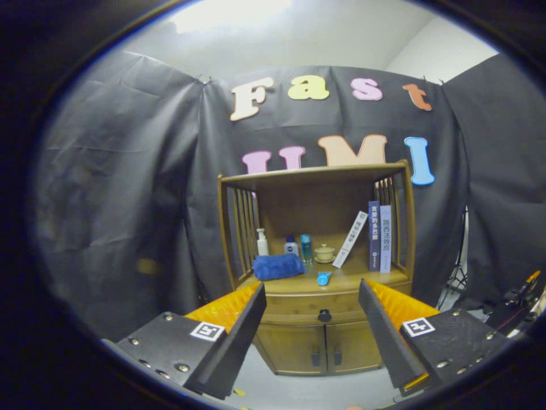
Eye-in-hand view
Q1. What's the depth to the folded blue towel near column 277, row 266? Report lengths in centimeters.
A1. around 59.8 centimeters

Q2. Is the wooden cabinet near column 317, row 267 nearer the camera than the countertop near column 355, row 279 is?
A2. no

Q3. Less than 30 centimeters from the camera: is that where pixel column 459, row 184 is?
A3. no

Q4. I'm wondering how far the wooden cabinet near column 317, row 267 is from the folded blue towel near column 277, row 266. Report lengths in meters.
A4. around 0.178 meters

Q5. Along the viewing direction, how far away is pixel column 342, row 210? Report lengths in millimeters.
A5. around 796 millimeters

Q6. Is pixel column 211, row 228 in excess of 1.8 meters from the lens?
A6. no

